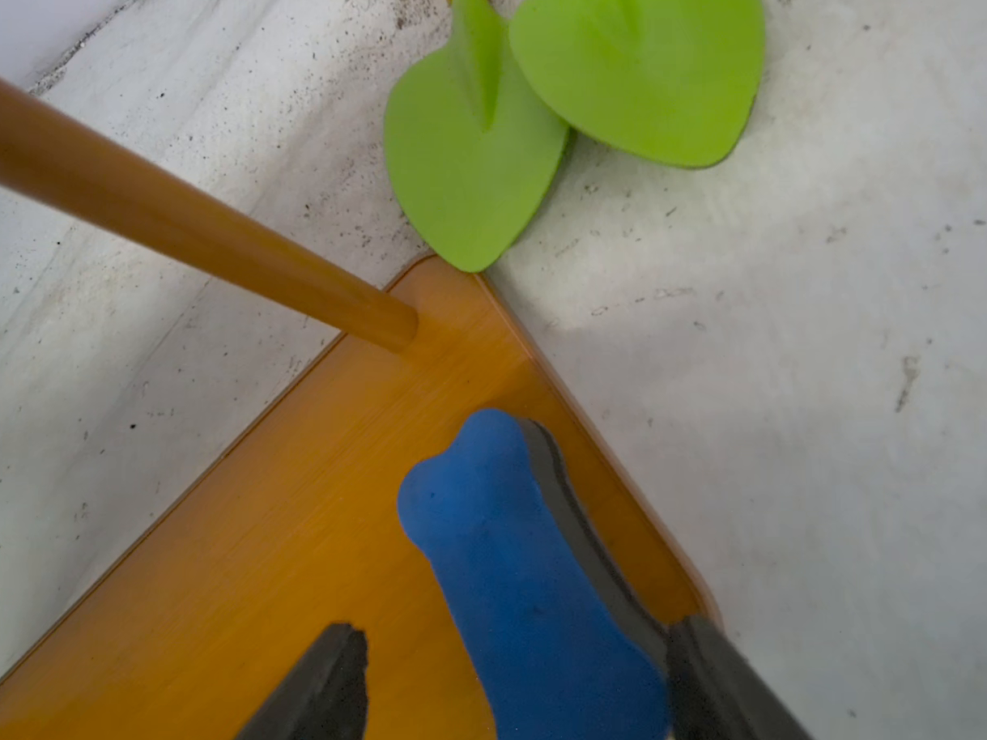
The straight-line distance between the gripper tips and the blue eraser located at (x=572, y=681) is 2 centimeters.
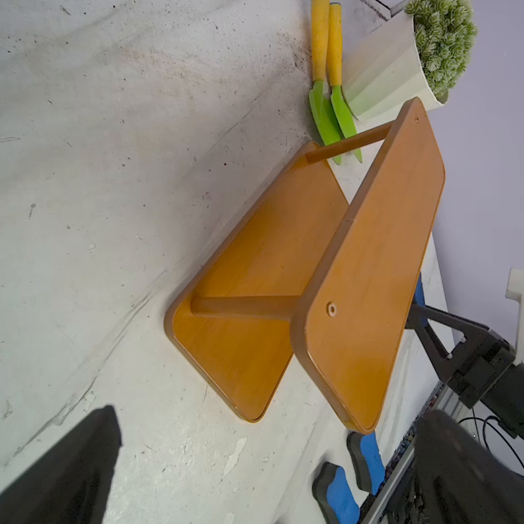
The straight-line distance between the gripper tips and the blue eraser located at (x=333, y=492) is 35 centimeters.
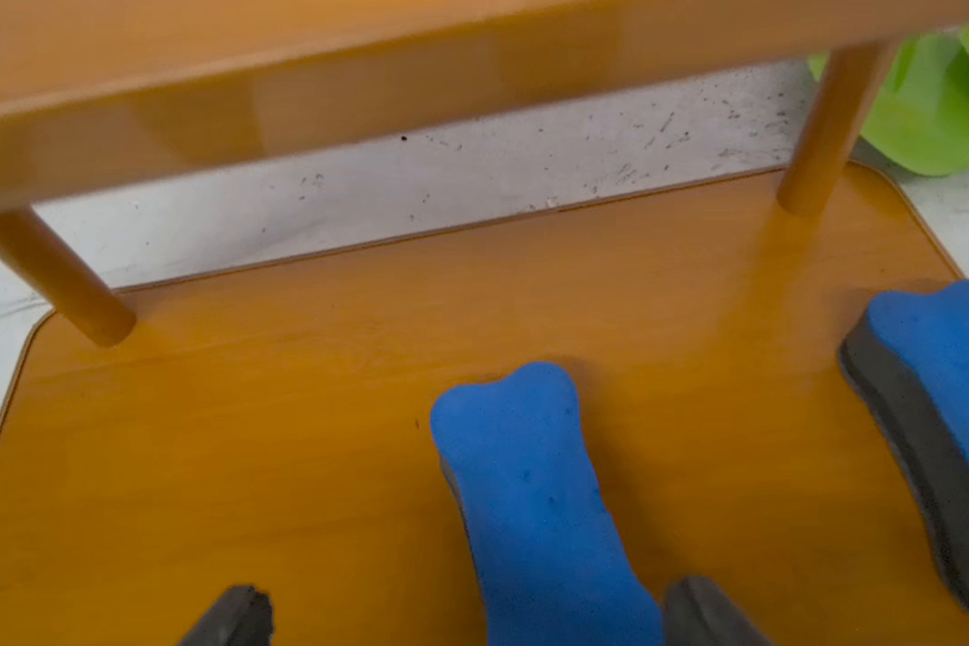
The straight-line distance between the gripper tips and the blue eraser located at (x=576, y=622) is 4 centimeters.
